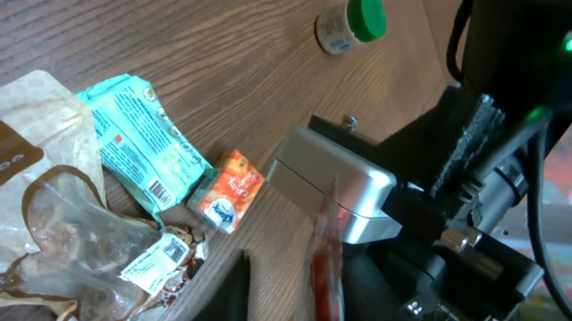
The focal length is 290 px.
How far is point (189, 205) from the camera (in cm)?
28.8
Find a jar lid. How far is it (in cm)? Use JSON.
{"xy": [372, 31], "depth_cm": 40.5}
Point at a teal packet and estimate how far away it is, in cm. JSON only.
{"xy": [157, 165], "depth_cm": 25.5}
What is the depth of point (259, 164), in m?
0.359
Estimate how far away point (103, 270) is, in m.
0.216
